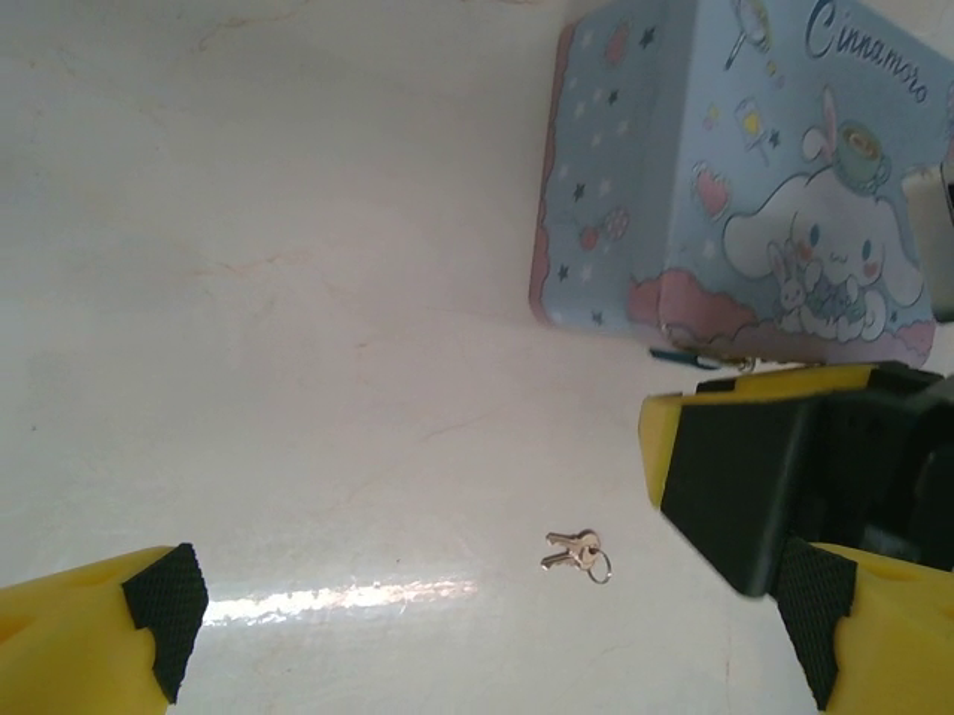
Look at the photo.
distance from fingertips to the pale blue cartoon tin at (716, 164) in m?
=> 0.147 m.
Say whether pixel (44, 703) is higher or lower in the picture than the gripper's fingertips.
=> Lower.
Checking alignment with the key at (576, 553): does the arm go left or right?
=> Right.
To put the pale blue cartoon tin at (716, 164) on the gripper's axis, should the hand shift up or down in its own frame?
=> Up.
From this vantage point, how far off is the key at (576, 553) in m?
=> 0.272 m.
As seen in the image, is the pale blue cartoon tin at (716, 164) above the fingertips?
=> Yes.
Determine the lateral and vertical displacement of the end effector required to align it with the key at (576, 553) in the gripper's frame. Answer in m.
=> Right: 0.042 m, down: 0.132 m.
